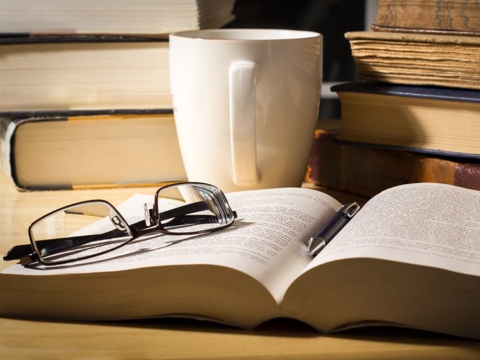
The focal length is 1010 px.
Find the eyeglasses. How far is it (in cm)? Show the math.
Position in the image: (115, 231)
Edge pixels: (2, 258), (226, 202)
Span in the image = √((226 − 2)² + (258 − 202)²) = 231 px
Physical span ≈ 13.4 cm
Depth = focal length × physical span ÷ span in the image = 1010 × 13.4 ÷ 231 = 58.6 cm
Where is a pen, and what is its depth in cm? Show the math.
Position in the image: (331, 228)
Edge pixels: (307, 253), (356, 202)
Span in the image = √((356 − 307)² + (253 − 202)²) = 71 px
Physical span ≈ 4.1 cm
Depth = focal length × physical span ÷ span in the image = 1010 × 4.1 ÷ 71 = 58.3 cm
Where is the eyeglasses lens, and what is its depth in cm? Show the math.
Position in the image: (79, 232)
Edge pixels: (33, 240), (126, 224)
Span in the image = √((126 − 33)² + (240 − 224)²) = 94 px
Physical span ≈ 5.4 cm
Depth = focal length × physical span ÷ span in the image = 1010 × 5.4 ÷ 94 = 58.0 cm
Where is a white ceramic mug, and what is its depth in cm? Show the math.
Position in the image: (245, 104)
Edge pixels: (242, 28), (249, 187)
Span in the image = √((249 − 242)² + (187 − 28)²) = 159 px
Physical span ≈ 10.6 cm
Depth = focal length × physical span ÷ span in the image = 1010 × 10.6 ÷ 159 = 67.3 cm
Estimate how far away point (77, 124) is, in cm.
74.7
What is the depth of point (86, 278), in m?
0.52
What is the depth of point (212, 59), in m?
0.65
